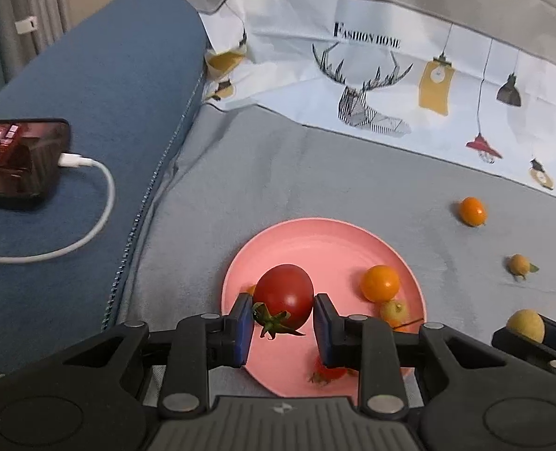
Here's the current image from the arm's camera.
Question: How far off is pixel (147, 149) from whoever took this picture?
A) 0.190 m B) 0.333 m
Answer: B

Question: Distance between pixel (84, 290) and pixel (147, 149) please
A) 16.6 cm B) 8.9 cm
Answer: A

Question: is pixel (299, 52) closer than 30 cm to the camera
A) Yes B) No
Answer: B

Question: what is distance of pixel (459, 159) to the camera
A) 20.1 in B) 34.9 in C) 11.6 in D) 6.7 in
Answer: A

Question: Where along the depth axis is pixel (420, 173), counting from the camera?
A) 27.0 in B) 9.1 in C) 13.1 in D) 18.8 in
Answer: D

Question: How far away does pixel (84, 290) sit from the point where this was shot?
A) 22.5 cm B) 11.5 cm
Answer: A

